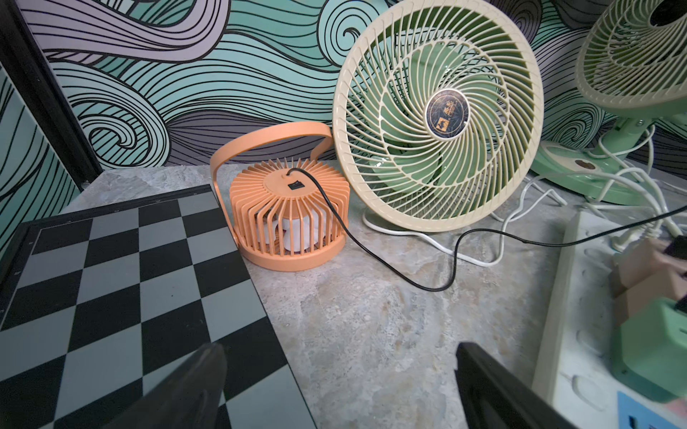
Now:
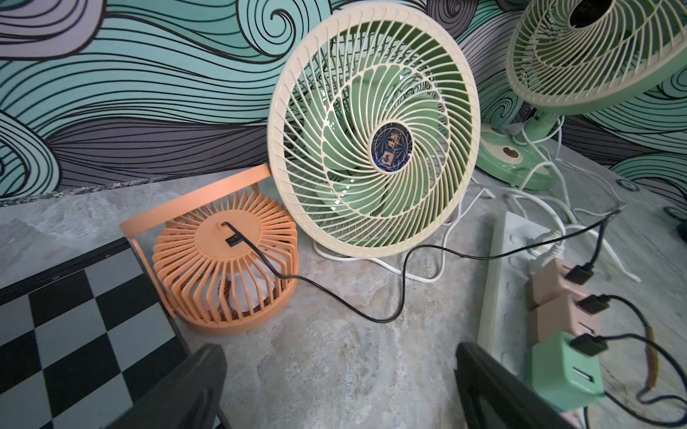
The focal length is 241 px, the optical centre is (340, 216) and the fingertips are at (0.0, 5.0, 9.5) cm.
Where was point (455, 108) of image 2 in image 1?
[515, 83]
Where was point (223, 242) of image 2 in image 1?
[286, 186]
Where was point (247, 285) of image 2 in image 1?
[301, 221]
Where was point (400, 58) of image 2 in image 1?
[458, 36]
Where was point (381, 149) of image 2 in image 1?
[437, 115]
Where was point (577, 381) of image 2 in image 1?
[684, 340]
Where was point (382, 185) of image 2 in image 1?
[436, 150]
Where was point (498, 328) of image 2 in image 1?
[573, 308]
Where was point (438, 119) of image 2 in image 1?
[497, 92]
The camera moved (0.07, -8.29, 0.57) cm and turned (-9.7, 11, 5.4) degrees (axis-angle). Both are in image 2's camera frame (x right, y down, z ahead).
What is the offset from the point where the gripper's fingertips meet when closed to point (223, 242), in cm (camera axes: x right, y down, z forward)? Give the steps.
Same point in image 1: (286, 186)
Lens distortion: small
Corrected for the turn = (286, 186) rotated by (9.7, -11, -5.4) degrees = (227, 148)
Shift in y = 148 - 242 = -94 px
Pixels from centre = 148 - 216 = -68 px
Depth = (focal length × move down - pixels from centre × move ahead) / shift = (241 × (-8.29) - (-68) × 0.57) / (-94) = (-1997.89 - (-38.76)) / (-94) = -1959.13 / (-94) = 20.8 cm
Right of the camera ≈ -10.1 cm
Down from the camera ≈ 2.1 cm
From the fingertips = (right, down, depth) - fingertips = (-10.1, 2.1, 20.8) - (0.0, 5.0, 9.5) = (-10.1, -2.9, 11.3) cm
Would the fingertips close on that exact spot? no
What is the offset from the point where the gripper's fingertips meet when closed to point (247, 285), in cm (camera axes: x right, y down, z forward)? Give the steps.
Same point in image 1: (301, 221)
Lens distortion: small
Corrected for the turn = (301, 221) rotated by (9.7, -11, -5.4) degrees = (249, 185)
Shift in y = 185 - 285 = -100 px
Pixels from centre = 185 - 216 = -31 px
Depth = (focal length × move down - pixels from centre × move ahead) / shift = (241 × (-8.29) - (-31) × 0.57) / (-100) = (-1997.89 - (-17.67)) / (-100) = -1980.22 / (-100) = 19.8 cm
Right of the camera ≈ -7.7 cm
Down from the camera ≈ 5.3 cm
From the fingertips = (right, down, depth) - fingertips = (-7.7, 5.3, 19.8) - (0.0, 5.0, 9.5) = (-7.7, 0.3, 10.3) cm
Would the fingertips close on that exact spot? no
